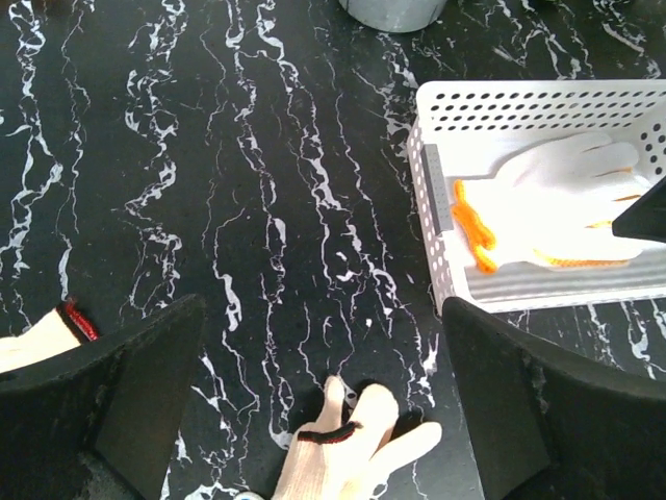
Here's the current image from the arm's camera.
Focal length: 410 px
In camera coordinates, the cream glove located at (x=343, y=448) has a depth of 288 mm.
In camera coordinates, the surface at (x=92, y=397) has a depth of 79 mm.
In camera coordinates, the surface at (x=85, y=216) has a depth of 382 mm.
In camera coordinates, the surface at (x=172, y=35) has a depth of 461 mm.
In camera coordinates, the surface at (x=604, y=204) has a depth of 420 mm.
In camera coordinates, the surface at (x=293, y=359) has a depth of 358 mm.
